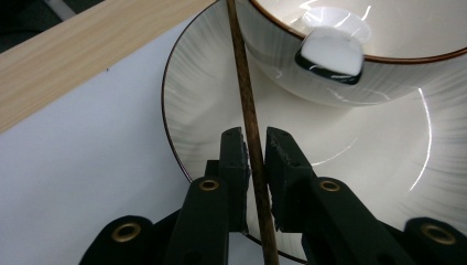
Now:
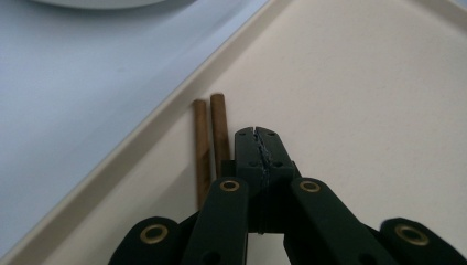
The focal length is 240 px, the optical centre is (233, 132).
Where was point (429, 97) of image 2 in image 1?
out of view
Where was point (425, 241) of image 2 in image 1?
on the gripper
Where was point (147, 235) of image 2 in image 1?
on the gripper
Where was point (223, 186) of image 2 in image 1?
on the gripper
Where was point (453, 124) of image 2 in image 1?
out of view
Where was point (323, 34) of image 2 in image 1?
out of view
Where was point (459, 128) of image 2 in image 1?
out of view
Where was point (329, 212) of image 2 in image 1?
on the gripper
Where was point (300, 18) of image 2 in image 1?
out of view
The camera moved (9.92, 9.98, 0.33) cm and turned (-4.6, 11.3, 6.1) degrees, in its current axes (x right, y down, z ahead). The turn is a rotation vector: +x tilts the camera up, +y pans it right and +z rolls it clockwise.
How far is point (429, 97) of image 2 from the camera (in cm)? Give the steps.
Same point in image 1: out of view, so can't triangulate
Depth by eye ≈ 15.2 cm
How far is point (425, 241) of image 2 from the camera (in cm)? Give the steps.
Same point in image 1: it moves with the camera, so can't triangulate
Depth by eye ≈ 5.2 cm
